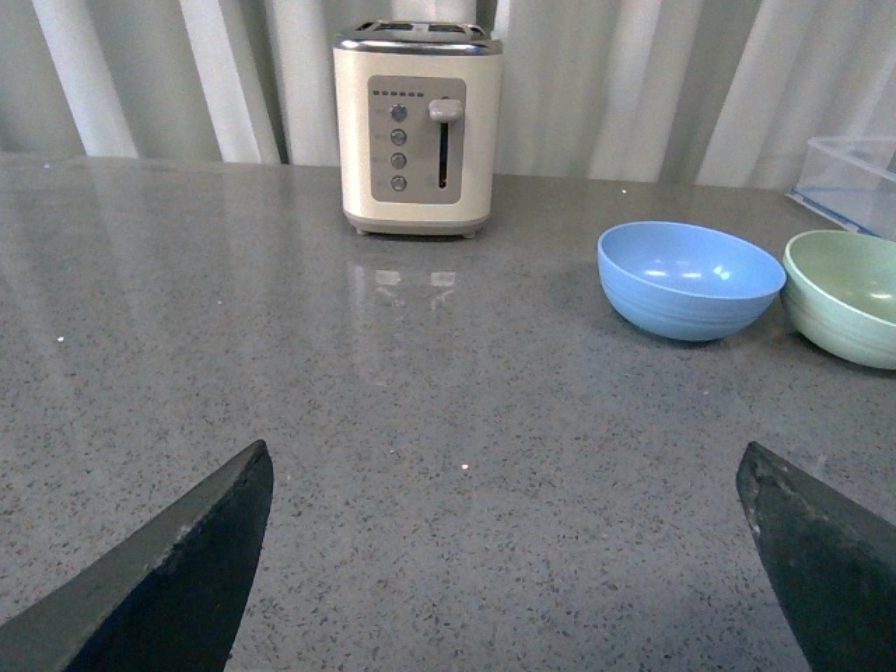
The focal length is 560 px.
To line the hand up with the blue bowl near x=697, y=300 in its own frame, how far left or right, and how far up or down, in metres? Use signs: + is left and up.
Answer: -0.155, -0.088
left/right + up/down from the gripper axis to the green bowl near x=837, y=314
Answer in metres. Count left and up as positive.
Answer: -0.265, -0.106
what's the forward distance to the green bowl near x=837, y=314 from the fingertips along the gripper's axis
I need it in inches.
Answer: 10.6
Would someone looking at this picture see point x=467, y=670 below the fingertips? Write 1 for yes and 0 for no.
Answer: 1
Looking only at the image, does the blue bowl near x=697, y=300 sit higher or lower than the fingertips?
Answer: higher
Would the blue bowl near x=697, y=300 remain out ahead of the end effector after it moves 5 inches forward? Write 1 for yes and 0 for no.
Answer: 1
